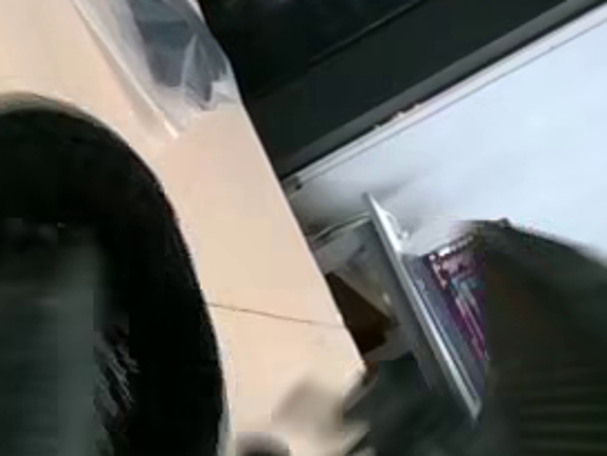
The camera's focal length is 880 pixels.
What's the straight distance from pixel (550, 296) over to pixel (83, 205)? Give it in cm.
5.3 cm
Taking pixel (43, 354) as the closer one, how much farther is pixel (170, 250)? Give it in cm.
3.5 cm
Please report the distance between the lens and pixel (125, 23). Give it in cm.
58.2 cm
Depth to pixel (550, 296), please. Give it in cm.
8.6 cm
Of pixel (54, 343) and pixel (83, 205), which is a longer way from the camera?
Pixel (83, 205)
